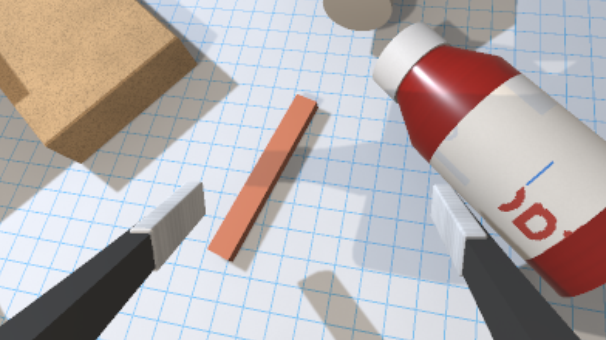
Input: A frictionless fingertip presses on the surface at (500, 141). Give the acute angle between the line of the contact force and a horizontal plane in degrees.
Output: 64
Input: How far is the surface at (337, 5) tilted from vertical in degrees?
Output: 0
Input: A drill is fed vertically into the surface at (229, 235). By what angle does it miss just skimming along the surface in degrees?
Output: 89
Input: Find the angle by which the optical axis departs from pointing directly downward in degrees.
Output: 22
